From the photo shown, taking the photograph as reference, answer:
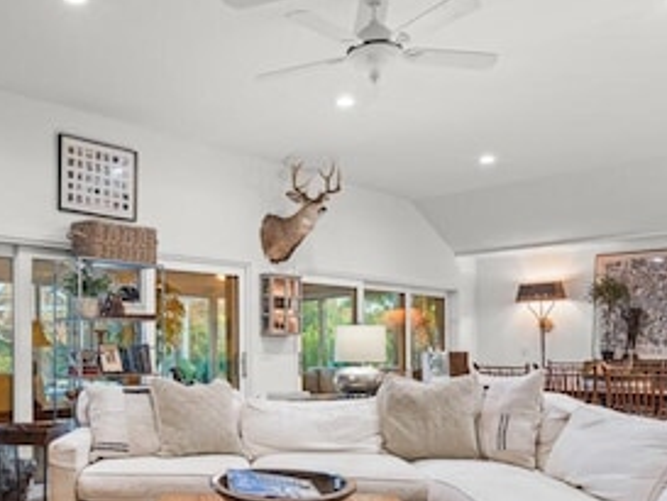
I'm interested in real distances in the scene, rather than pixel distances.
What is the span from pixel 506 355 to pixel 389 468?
554 centimetres

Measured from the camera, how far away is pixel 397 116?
5407 mm

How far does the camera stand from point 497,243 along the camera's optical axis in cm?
831

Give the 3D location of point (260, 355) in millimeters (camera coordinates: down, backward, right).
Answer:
(950, -5994, -672)

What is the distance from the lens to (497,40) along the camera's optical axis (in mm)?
4196

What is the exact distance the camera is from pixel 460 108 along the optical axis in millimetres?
5337

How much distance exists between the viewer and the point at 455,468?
11.8 feet

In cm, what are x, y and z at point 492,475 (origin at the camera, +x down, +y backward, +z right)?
(112, -341, 76)

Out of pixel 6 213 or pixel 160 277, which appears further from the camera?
pixel 160 277

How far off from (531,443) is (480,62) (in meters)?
1.96

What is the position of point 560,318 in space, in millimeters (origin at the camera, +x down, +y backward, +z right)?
(851, -8455, 2539)

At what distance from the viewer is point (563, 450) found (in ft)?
11.5

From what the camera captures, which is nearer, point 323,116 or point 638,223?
point 323,116

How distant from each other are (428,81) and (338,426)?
2296mm

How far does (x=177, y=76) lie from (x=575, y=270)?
18.6ft

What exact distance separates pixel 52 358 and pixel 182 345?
1288 mm

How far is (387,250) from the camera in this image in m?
7.77

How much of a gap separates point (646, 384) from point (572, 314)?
3.31 m

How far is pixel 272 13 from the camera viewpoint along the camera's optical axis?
3.66 meters

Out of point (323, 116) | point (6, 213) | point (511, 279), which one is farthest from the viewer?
point (511, 279)

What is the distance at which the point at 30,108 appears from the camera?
4520mm

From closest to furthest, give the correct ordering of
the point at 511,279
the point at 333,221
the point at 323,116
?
1. the point at 323,116
2. the point at 333,221
3. the point at 511,279

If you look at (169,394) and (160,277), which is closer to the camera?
(169,394)
